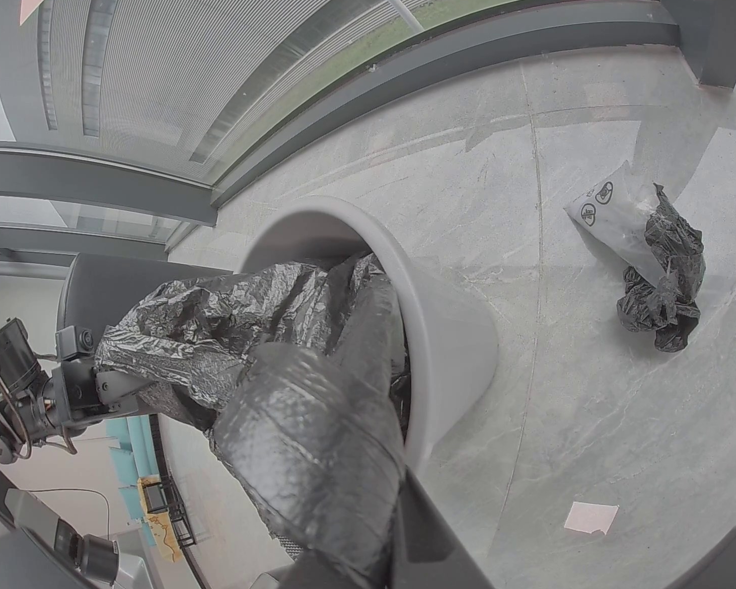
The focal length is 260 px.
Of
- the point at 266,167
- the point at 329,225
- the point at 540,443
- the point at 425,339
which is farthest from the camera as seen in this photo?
the point at 266,167

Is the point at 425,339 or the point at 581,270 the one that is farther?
the point at 581,270

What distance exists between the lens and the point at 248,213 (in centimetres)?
80.9

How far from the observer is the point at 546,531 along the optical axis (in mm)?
208

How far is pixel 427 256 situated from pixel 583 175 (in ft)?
0.771

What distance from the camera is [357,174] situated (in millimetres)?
488

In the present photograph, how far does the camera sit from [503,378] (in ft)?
0.942

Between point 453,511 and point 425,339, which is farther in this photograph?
point 453,511

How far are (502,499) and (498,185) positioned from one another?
422 millimetres

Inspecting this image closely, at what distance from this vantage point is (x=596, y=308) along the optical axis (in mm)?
229

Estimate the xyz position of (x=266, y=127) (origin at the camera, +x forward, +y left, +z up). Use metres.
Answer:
(0.653, 0.287, 0.474)

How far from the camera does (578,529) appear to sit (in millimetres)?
184

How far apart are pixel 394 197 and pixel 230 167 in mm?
756

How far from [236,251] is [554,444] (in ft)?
3.154

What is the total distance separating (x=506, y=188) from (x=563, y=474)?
36.8cm

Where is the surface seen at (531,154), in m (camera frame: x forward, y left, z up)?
(0.289, -0.212, 0.190)

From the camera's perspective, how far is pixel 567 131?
10.16 inches

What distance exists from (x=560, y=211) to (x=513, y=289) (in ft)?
0.372

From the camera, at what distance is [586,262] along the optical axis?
0.793ft

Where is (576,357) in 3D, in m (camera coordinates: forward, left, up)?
(0.236, -0.235, -0.065)

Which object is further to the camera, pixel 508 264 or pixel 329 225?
pixel 508 264

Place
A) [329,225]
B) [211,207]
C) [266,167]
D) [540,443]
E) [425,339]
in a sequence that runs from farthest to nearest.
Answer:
[211,207], [266,167], [540,443], [329,225], [425,339]

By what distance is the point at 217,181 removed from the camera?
0.959 metres
